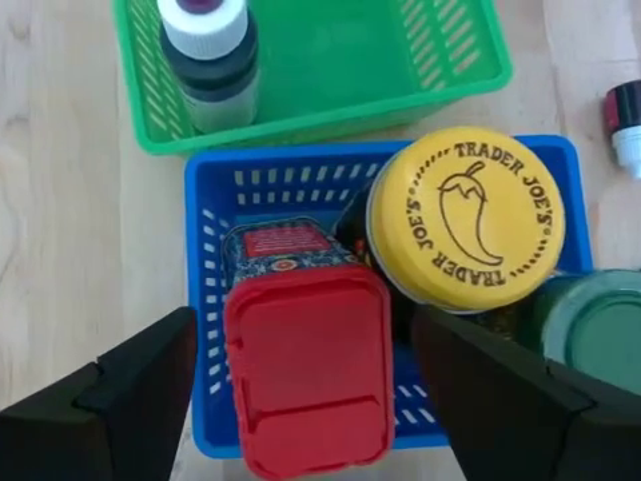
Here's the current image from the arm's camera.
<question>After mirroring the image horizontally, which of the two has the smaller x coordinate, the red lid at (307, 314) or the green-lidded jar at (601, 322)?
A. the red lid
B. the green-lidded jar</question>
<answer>B</answer>
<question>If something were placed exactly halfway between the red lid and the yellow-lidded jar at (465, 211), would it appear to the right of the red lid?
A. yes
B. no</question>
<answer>A</answer>
